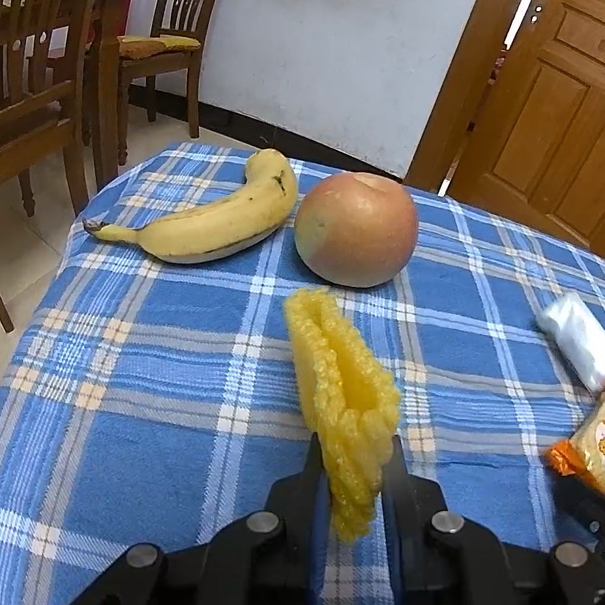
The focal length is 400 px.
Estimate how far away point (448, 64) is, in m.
1.037
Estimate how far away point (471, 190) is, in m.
1.598
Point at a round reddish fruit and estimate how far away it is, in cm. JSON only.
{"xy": [356, 221], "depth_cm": 19.5}
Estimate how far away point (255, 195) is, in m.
0.215
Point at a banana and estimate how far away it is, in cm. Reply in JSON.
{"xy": [229, 224], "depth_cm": 20.3}
